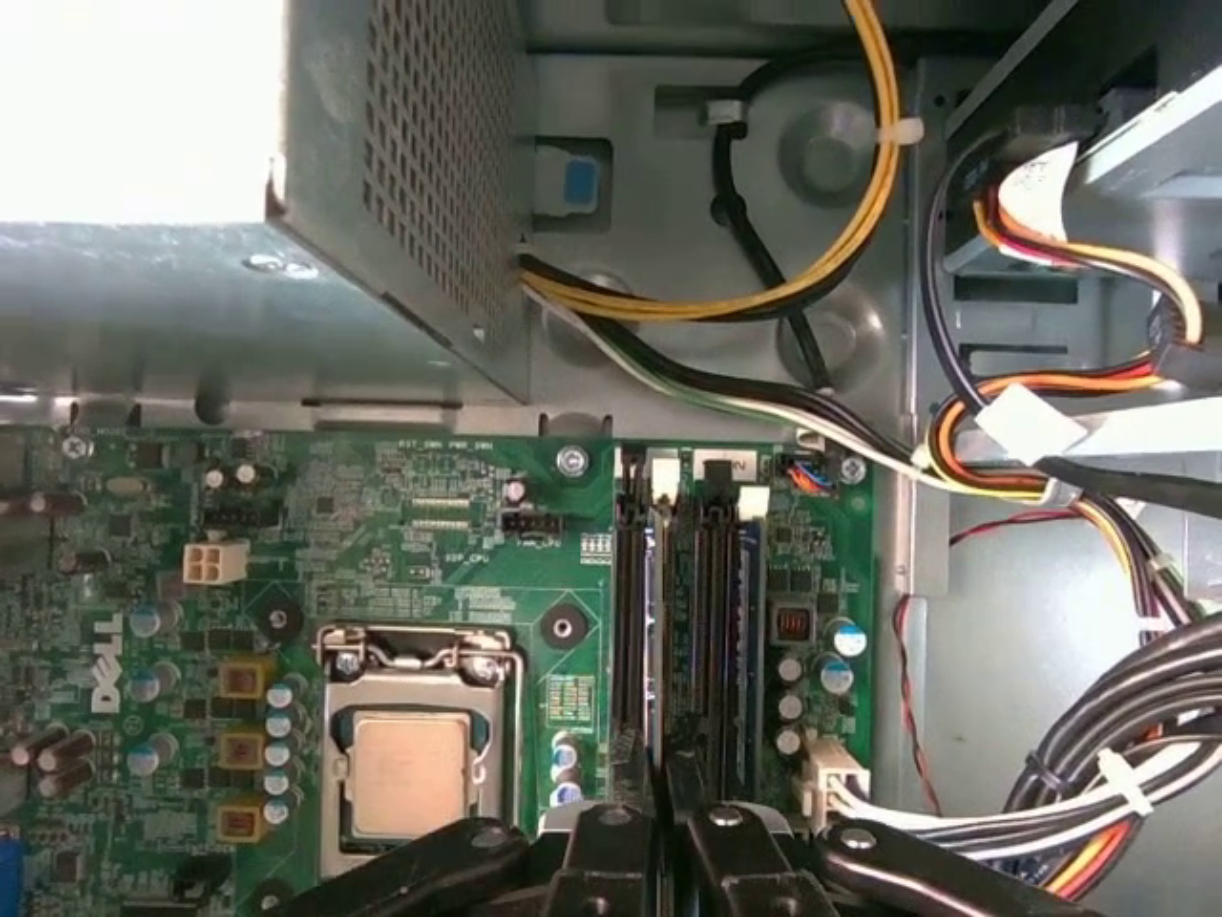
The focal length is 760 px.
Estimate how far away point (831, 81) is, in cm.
20.8
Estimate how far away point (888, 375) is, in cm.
20.7
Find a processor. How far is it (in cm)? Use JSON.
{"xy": [409, 774], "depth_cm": 19.2}
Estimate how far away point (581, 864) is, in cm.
8.9
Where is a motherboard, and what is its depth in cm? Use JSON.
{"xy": [440, 533], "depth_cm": 19.9}
